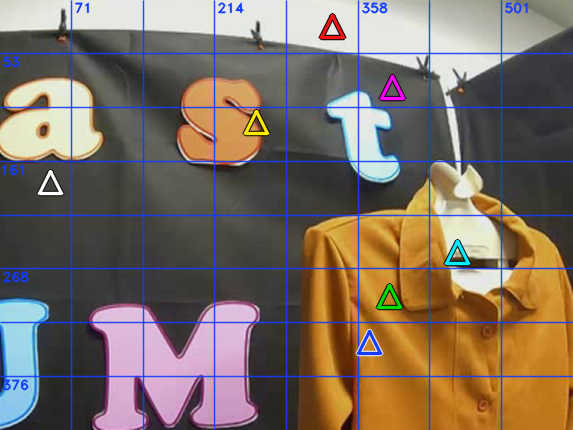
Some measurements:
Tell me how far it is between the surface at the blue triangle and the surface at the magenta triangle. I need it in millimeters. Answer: ~1045 mm
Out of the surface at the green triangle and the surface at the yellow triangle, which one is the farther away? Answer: The surface at the yellow triangle
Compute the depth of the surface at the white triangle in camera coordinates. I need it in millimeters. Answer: ~850 mm
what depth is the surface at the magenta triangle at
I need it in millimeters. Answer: ~1297 mm
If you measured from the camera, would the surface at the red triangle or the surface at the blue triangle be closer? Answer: The surface at the blue triangle
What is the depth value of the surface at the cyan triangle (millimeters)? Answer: ~515 mm
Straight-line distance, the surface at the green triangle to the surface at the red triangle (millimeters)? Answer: ~1101 mm
